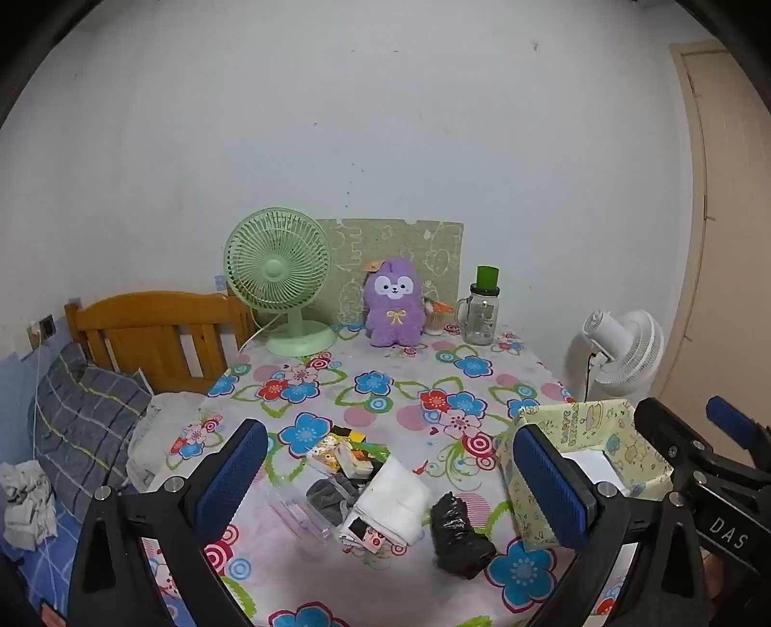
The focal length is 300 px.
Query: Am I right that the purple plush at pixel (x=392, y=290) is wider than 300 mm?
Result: no
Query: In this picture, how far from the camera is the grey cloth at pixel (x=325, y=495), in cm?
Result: 29
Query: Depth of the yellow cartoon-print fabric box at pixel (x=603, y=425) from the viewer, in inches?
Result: 13
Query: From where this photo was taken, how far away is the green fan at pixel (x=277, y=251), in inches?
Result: 20
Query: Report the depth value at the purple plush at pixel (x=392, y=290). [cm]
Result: 68
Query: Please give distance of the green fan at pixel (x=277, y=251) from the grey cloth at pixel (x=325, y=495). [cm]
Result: 42
